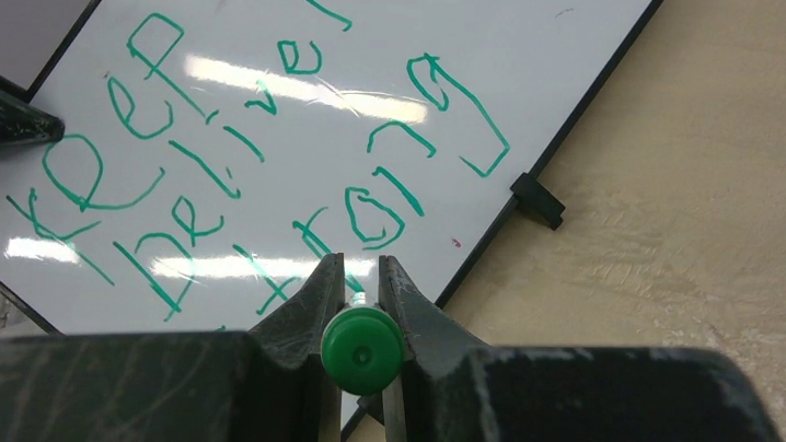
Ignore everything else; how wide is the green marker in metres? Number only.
0.013
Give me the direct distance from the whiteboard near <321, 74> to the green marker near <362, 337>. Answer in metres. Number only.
0.243
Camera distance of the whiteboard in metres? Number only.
0.299
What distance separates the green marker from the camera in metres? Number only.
0.077
